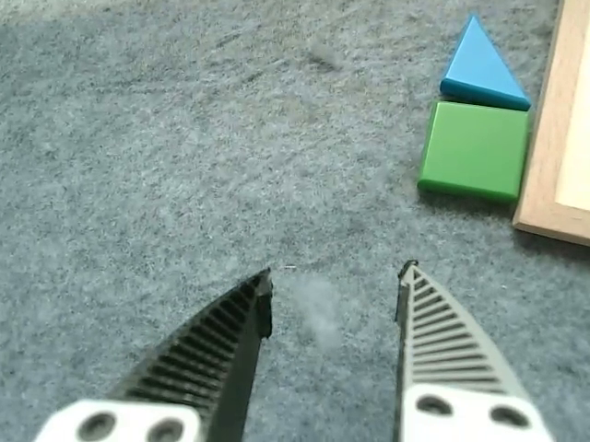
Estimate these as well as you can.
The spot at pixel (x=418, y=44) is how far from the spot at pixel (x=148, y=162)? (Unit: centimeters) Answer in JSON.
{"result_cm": 13.2}
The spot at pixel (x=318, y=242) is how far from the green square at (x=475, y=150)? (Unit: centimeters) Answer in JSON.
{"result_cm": 6.8}
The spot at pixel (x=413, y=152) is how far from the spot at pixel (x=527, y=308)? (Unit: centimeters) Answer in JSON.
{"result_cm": 7.1}
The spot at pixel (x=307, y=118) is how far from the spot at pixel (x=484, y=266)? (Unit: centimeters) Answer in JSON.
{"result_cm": 9.4}
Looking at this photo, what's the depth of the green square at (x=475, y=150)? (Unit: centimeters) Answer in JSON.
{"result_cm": 15.4}
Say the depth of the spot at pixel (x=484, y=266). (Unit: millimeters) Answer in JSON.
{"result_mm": 153}
